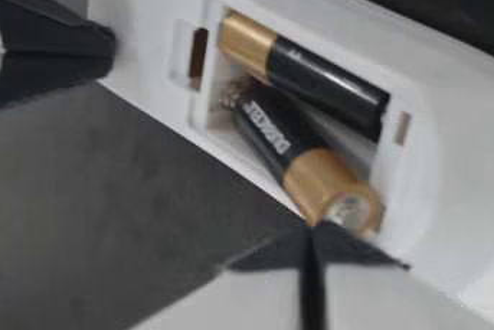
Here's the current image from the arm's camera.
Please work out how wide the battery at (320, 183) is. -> 1.2 cm
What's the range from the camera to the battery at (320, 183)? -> 18.2 cm
